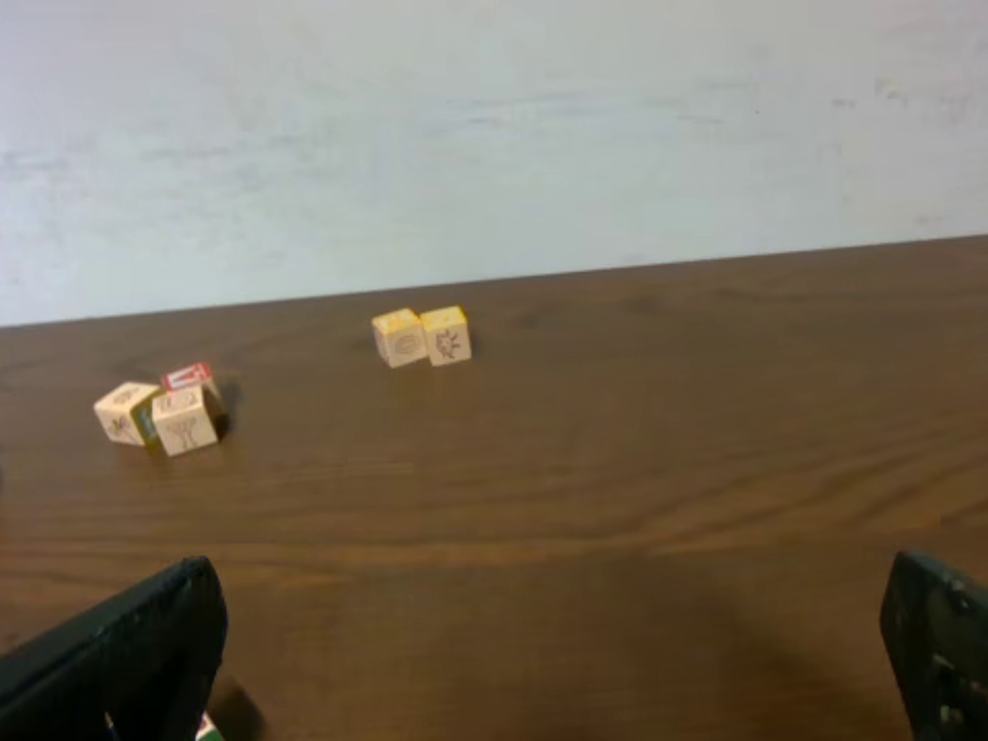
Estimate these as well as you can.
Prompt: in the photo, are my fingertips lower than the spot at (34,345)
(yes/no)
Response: yes

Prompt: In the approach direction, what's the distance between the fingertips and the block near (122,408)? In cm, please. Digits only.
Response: 29.3

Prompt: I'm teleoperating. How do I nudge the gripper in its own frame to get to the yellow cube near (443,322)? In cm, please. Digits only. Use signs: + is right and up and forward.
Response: (-7.1, -9.7, 37.5)

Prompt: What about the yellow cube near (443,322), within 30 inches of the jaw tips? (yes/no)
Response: yes

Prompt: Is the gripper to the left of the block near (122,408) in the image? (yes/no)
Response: no

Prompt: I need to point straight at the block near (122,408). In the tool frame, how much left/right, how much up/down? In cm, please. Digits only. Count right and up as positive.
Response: (-26.3, -12.4)

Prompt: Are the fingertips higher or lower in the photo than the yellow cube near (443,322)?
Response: lower

